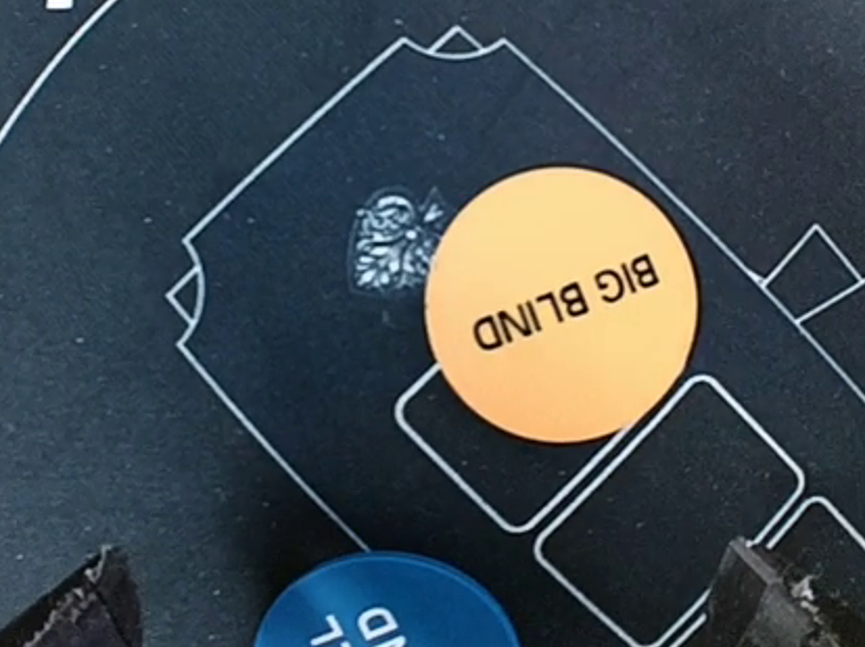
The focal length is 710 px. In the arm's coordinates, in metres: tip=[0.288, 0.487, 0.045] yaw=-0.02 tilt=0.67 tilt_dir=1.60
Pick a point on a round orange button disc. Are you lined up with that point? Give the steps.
Round orange button disc: at (565, 278)
Spot straight below the gripper: (436, 569)
Offset right in the picture ≈ 0.024 m
Offset up in the picture ≈ 0.050 m
Picture right, in the arm's axes = (cos(yaw), sin(yaw)) = (cos(-0.02), sin(-0.02)) = (1.000, -0.020)
Picture up, in the arm's axes = (-sin(yaw), cos(yaw)) = (0.020, 1.000)
Move = offset right × picture right + offset up × picture up = 0.024 × (1.000, -0.020) + 0.050 × (0.020, 1.000) = (0.025, 0.050) m
Goal = tip + move = (0.288, 0.487) + (0.025, 0.050) = (0.313, 0.537) m
Distance to move = √(0.025² + 0.050²) = 0.056 m
Lined up (within 0.02 m)? 0.056 ≥ 0.02, so no
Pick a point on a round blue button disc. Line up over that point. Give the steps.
Round blue button disc: at (383, 639)
Spot straight below the gripper: (436, 569)
Offset right in the picture ≈ -0.010 m
Offset up in the picture ≈ -0.013 m
Picture right, in the arm's axes = (cos(yaw), sin(yaw)) = (cos(-0.02), sin(-0.02)) = (1.000, -0.020)
Picture up, in the arm's axes = (-sin(yaw), cos(yaw)) = (0.020, 1.000)
Move = offset right × picture right + offset up × picture up = -0.010 × (1.000, -0.020) + (-0.013) × (0.020, 1.000) = (-0.010, -0.013) m
Goal = tip + move = (0.288, 0.487) + (-0.010, -0.013) = (0.278, 0.474) m
Distance to move = √((-0.010)² + (-0.013)²) = 0.016 m
Lined up before moving (within 0.02 m)? 0.016 < 0.02, so yes
